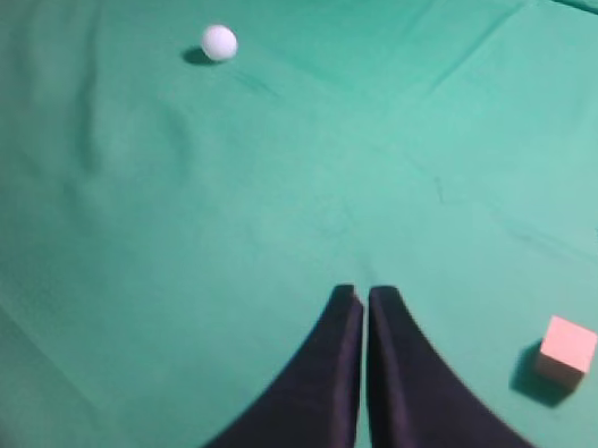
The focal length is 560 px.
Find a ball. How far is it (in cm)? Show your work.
Position in the image: (218, 40)
Opposite edges: (202, 43), (237, 43)
Span in pixels = 237 - 202 = 35 px
Physical span ≈ 4.1 cm
Distance = focal length * physical span / span in pixels = 560 * 4.1 / 35 = 65.6 cm
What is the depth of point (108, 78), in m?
0.673
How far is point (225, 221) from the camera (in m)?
0.502
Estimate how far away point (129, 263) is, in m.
0.475
